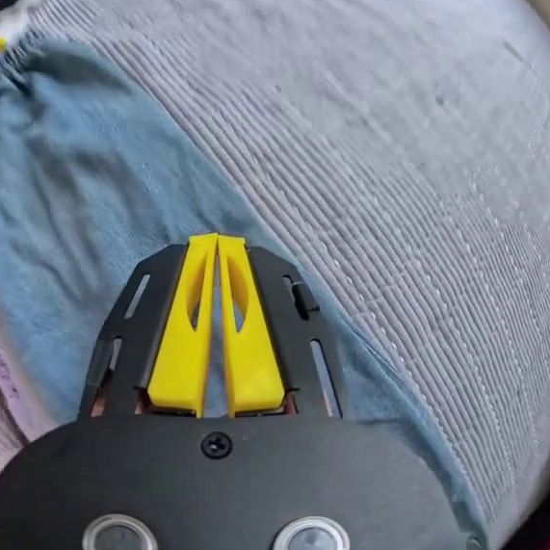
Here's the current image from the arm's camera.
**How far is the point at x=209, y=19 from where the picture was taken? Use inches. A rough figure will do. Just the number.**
7

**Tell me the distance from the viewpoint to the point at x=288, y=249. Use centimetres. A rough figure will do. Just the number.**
19

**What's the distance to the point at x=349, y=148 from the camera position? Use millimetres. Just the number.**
206

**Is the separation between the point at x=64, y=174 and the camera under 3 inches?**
No.

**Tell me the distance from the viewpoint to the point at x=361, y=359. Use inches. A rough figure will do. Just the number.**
8

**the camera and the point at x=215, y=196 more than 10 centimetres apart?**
Yes.

